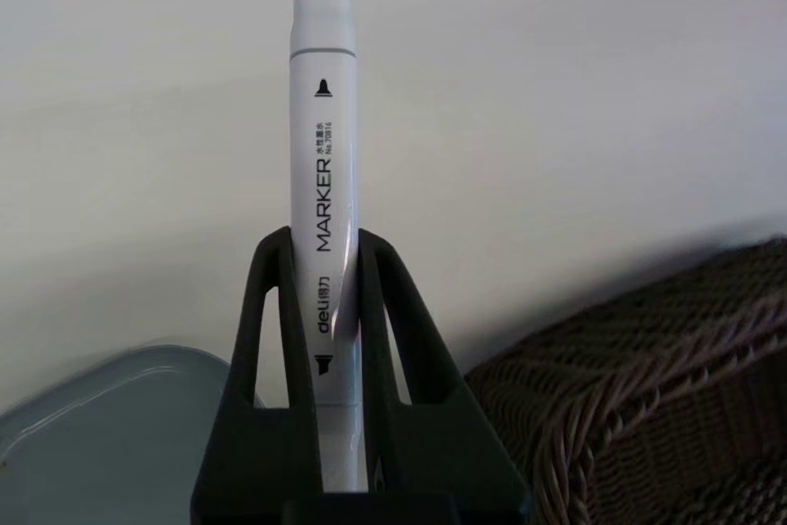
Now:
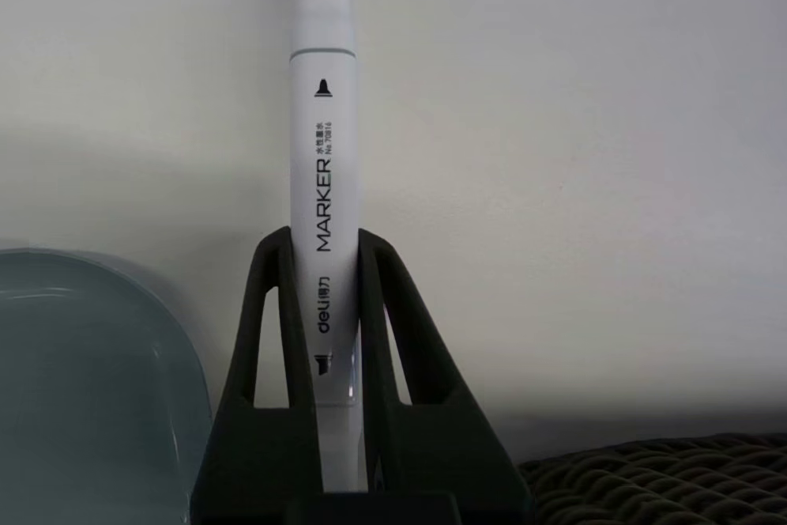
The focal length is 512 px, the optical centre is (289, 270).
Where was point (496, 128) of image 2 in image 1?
[379, 173]
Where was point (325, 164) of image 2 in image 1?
moved
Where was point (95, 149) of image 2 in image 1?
[139, 275]
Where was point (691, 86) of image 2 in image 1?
[491, 103]
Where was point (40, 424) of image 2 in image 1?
[162, 456]
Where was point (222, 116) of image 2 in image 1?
[209, 227]
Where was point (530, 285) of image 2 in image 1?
[434, 261]
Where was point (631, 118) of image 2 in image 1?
[461, 136]
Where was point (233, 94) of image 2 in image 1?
[212, 211]
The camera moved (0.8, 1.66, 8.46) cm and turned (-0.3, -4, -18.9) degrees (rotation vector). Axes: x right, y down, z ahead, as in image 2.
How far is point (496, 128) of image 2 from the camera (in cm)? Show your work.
In image 1: (379, 173)
Lens distortion: small
Without the rotation = (379, 173) rotated by (0.3, 4, 18.9) degrees = (444, 210)
Disparity in y = 210 - 128 = 82 px
Pixels from centre = 210 - 270 = -60 px
Depth = (focal length * move down - pixels from centre * move ahead) / disparity = (512 * 1.66 - (-60) * 8.46) / 82 = (849.92 - (-507.6)) / 82 = 1357.52 / 82 = 16.6 cm
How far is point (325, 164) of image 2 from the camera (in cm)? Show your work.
In image 1: it moved, so can't triangulate
Depth: about 11.1 cm
